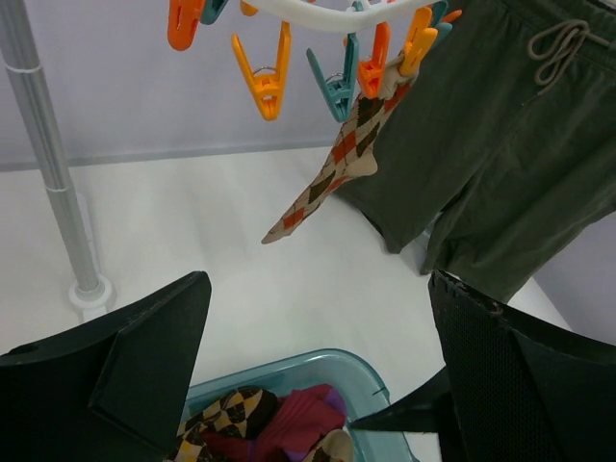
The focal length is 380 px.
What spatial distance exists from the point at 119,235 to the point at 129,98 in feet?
0.78

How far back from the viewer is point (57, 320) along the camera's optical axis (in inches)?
20.39

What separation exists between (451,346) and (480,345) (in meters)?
0.02

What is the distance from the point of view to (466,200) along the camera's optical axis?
2.049 ft

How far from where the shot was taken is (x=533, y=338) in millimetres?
81

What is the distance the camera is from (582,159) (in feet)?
1.68

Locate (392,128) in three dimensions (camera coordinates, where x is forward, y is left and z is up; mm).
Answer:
(616, -130, 169)

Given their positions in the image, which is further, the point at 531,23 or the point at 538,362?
the point at 531,23

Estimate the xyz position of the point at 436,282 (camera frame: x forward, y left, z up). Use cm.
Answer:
(14.1, -4.6, -1.9)

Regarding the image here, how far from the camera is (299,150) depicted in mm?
861

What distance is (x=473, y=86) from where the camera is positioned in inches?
20.39

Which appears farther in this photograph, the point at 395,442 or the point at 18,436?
the point at 395,442

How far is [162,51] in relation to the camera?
23.54 inches

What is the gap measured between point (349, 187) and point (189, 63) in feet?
1.20

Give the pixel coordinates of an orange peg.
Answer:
(372,60)

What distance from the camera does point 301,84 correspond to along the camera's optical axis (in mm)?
763

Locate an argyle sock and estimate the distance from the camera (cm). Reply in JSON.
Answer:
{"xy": [338, 160], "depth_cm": 42.7}

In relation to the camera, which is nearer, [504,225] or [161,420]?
[161,420]

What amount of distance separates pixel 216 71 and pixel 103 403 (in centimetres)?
68.1
